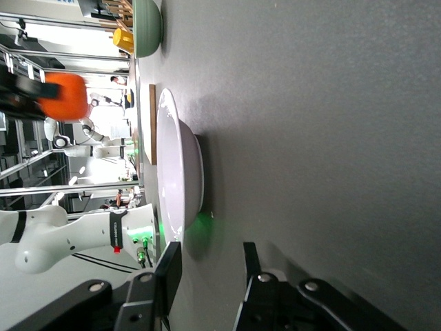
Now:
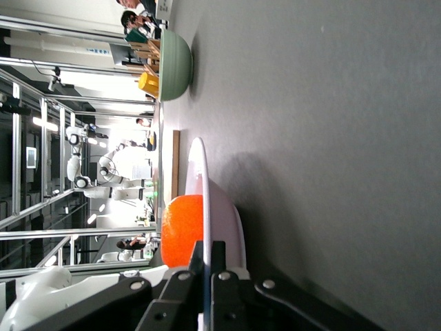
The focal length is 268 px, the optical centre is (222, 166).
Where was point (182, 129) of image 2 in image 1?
[157, 83]
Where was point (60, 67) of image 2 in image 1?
[24, 20]
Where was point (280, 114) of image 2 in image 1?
[211, 64]
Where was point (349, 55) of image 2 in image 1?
[233, 32]
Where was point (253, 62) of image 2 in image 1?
[199, 29]
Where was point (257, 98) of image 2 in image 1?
[201, 55]
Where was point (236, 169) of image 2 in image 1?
[193, 105]
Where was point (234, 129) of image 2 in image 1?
[191, 77]
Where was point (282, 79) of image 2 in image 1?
[212, 42]
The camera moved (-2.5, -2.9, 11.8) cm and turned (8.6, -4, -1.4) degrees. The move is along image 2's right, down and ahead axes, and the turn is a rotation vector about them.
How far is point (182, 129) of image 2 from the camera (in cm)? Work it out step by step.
Match in image 1: (157, 83)
Lens distortion: small
Without the rotation = (157, 83) rotated by (-8.6, 4, 1.4) degrees = (180, 125)
Shift in y = 125 − 129 = -4 px, too small to triangulate
Depth by eye ≈ 59.4 cm
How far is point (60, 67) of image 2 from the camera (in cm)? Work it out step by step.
Match in image 1: (24, 20)
Lens distortion: small
Without the rotation = (24, 20) rotated by (-8.6, 4, 1.4) degrees = (66, 70)
Shift in x = 66 − 60 = 6 px, too small to triangulate
Depth by eye ≈ 185.0 cm
